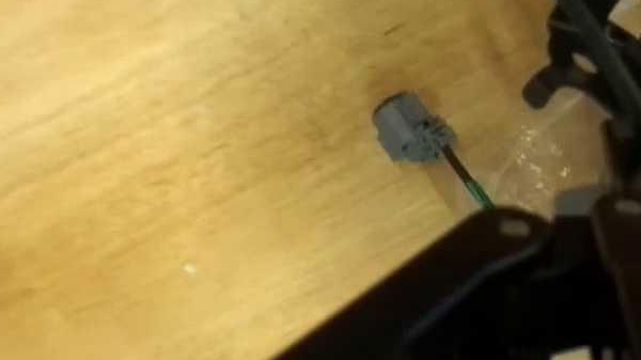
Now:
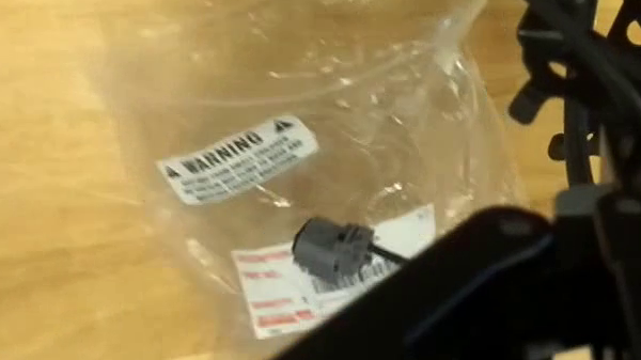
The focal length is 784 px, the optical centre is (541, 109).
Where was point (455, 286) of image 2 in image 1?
on the gripper
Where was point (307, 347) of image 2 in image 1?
on the gripper
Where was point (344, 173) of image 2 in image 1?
out of view
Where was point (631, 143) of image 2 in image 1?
on the gripper
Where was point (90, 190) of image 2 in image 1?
out of view
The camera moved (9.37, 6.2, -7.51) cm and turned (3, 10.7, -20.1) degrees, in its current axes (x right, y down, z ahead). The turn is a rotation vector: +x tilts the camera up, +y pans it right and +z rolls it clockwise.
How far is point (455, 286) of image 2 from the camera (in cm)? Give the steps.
In image 1: it moves with the camera, so can't triangulate
Estimated depth: about 10.5 cm
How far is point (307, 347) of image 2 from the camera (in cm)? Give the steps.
In image 1: it moves with the camera, so can't triangulate
Estimated depth: about 9.3 cm
